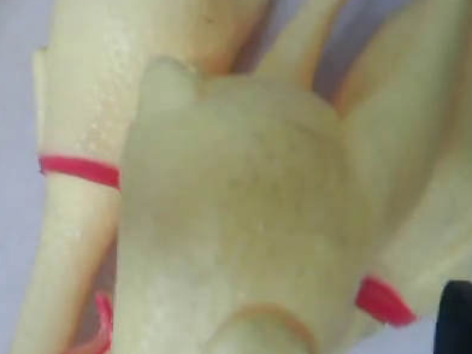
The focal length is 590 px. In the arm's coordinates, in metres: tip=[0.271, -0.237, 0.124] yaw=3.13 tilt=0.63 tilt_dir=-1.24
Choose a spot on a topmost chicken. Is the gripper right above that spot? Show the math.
Topmost chicken: at (235, 225)
Where the gripper would land: (230, 315)
Offset right in the image ≈ 0.003 m
Offset up in the image ≈ 0.022 m
Image right, in the arm's axes = (cos(yaw), sin(yaw)) = (cos(3.13), sin(3.13)) = (-1.000, 0.012)
Image up, in the arm's axes = (-sin(yaw), cos(yaw)) = (-0.012, -1.000)
Move = offset right · image right + offset up · image up = 0.003 · (-1.000, 0.012) + 0.022 · (-0.012, -1.000) = (-0.003, -0.022) m
Target = tip + move = (0.271, -0.237) + (-0.003, -0.022) = (0.268, -0.259) m
Distance to move = √((-0.003)² + (-0.022)²) = 0.022 m
Lined up (within 0.02 m)? 0.022 ≥ 0.02, so no
